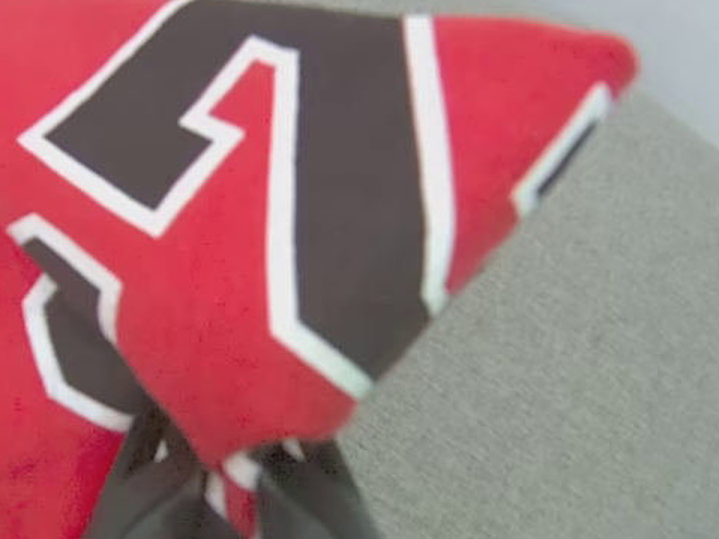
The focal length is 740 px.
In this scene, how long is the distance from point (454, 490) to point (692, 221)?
19.1 cm

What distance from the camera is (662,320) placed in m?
0.332

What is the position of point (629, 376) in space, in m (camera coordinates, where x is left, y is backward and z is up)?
(-0.105, -0.311, -0.043)

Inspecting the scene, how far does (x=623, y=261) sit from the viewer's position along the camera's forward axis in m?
0.333

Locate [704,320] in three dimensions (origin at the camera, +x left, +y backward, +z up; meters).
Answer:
(-0.147, -0.346, -0.023)

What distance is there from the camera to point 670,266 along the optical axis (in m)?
0.347

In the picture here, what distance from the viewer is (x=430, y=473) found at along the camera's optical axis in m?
0.252

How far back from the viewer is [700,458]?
1.038ft

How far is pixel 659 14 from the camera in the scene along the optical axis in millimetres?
541

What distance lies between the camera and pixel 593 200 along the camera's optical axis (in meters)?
0.338

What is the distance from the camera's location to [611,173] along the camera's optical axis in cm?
35.2

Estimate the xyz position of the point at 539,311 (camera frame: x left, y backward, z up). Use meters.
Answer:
(-0.068, -0.299, -0.017)

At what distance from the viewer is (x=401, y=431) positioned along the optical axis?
25.2cm
